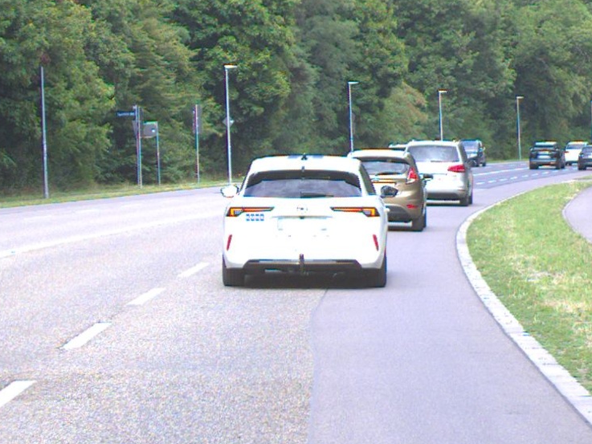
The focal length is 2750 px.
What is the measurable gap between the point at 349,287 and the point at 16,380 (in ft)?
38.2

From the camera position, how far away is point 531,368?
62.3ft

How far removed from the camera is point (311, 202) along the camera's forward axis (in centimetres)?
2833

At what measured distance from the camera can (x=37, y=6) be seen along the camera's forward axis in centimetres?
7472

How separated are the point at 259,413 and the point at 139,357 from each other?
13.1ft

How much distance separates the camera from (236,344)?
20.8 meters

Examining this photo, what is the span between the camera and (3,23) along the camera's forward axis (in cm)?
7495

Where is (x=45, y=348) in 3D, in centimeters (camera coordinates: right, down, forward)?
(-182, 92, 2001)

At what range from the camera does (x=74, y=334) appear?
21910 mm

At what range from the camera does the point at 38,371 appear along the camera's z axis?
60.1 feet

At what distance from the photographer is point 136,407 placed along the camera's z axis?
51.9 feet

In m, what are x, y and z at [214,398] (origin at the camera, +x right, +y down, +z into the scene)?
(-0.49, 1.04, 16.32)

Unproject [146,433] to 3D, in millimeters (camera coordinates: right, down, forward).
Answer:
(-775, 1090, 14278)

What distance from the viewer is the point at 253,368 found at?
61.1 ft
